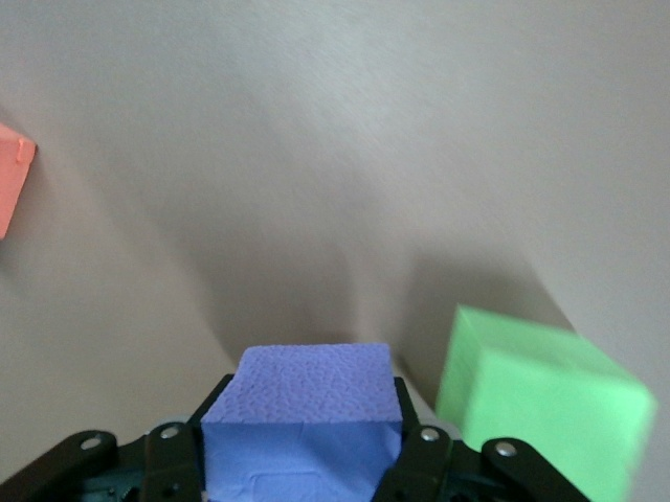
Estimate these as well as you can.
Prompt: Please report how much more distance separates the camera from the surface at (599, 329) than from the surface at (364, 440).
1) 139 mm
2) 83 mm
3) 233 mm
4) 49 mm
Response: 2

Prompt: distance camera the surface at (403, 140)
1) 196 mm
2) 95 mm
Response: 1

Prompt: Give the depth of the surface at (311, 343) relative to the camera.
1) 108 mm
2) 218 mm
Response: 2

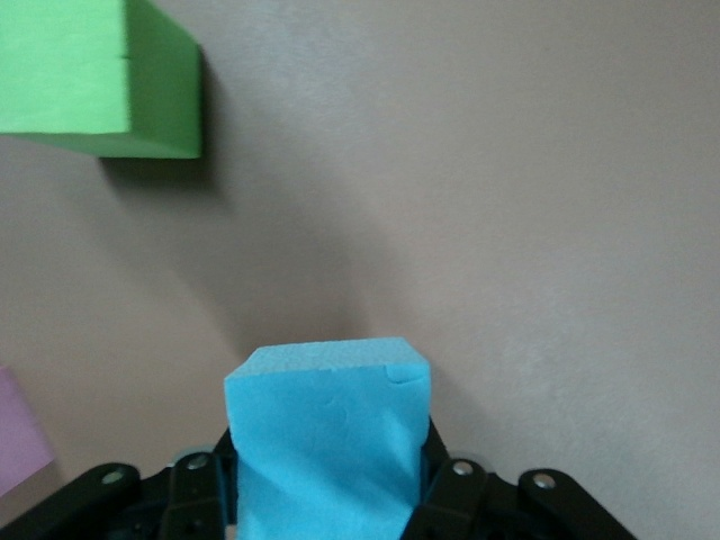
Prompt: distance camera the surface at (529, 272)
1) 363 mm
2) 220 mm
3) 985 mm
4) 598 mm
Response: 2

Prompt: Give the depth of the surface at (226, 435) relative to the camera.
1) 132 mm
2) 93 mm
3) 66 mm
4) 187 mm
Response: 1

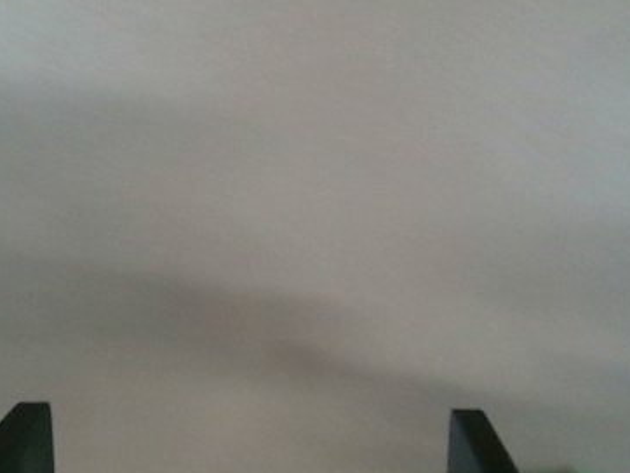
Prompt: distance camera the surface at (258, 433)
1) 270 mm
2) 554 mm
3) 1139 mm
Response: 1

Prompt: Give the depth of the surface at (87, 146) relative to the camera.
1) 112 mm
2) 386 mm
3) 169 mm
4) 256 mm
Response: 4

